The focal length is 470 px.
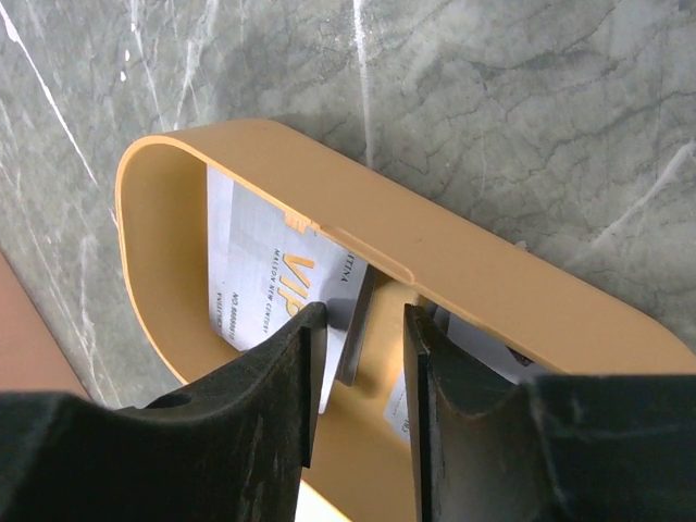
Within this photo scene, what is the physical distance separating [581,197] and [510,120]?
2.6cm

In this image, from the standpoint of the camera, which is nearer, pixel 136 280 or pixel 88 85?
pixel 136 280

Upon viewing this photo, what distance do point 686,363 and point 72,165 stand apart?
0.955 feet

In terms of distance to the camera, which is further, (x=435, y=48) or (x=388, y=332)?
(x=388, y=332)

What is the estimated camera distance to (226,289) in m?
0.18

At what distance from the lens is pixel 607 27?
0.315 ft

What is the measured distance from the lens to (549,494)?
1.21 inches

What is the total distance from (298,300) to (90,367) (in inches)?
11.81

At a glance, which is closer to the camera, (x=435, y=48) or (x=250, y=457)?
(x=250, y=457)

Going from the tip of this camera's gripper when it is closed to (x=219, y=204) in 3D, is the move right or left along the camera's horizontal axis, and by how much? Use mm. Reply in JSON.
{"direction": "left", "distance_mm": 48}

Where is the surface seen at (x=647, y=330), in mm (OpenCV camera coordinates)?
(69, 16, 104)

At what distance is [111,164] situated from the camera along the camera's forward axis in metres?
0.24

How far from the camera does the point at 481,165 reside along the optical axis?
0.12 metres

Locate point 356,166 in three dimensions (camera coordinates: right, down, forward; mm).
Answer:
(3, -27, 137)

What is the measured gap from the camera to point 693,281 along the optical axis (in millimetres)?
104

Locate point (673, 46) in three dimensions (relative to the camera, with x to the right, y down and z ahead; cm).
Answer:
(6.6, -4.4, 9.0)

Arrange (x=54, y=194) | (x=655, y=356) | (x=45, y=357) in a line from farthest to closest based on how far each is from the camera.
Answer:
(x=45, y=357), (x=54, y=194), (x=655, y=356)

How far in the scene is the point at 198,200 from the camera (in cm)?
18.1

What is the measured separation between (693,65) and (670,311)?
0.186 feet

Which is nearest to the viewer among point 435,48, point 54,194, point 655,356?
point 655,356

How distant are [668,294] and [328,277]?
0.299ft

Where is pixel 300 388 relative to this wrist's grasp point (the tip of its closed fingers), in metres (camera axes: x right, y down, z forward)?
(-0.016, 0.011, -0.042)

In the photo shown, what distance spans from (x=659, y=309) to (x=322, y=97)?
0.369ft

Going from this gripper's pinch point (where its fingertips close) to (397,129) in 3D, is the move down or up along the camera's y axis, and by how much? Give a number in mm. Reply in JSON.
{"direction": "up", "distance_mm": 56}

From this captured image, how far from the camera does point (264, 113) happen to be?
0.17m

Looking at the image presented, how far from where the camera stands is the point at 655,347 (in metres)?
0.10

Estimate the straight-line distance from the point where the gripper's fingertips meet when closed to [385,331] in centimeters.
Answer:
1.7
